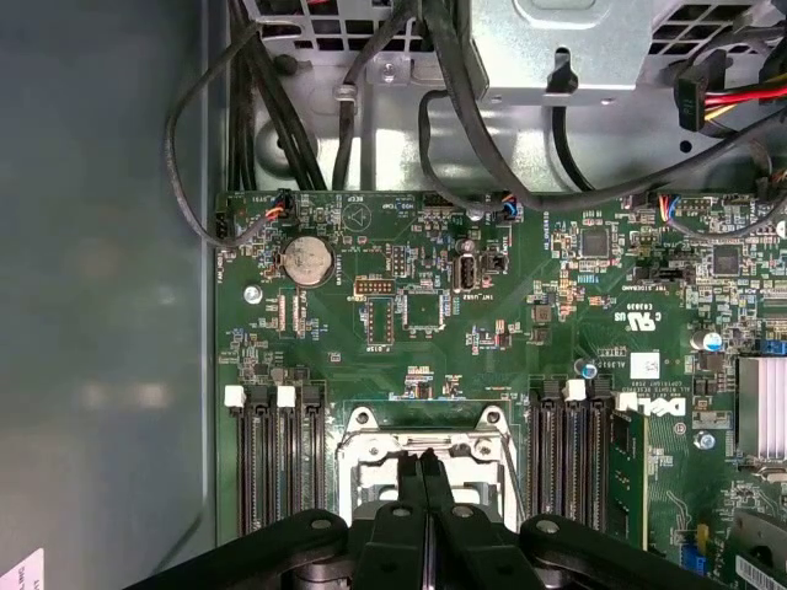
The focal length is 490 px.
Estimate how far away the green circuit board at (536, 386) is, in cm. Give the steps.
Real size ≈ 22.4 cm
Opposite edges: (217, 380), (735, 391)
Size in pixels = √((735 - 217)² + (391 - 380)²) = 518 px
Distance from the camera = focal length × real size / size in pixels = 490 × 22.4 / 518 = 21.2 cm
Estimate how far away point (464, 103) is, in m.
0.139
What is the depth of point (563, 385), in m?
0.199
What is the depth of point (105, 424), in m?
0.129
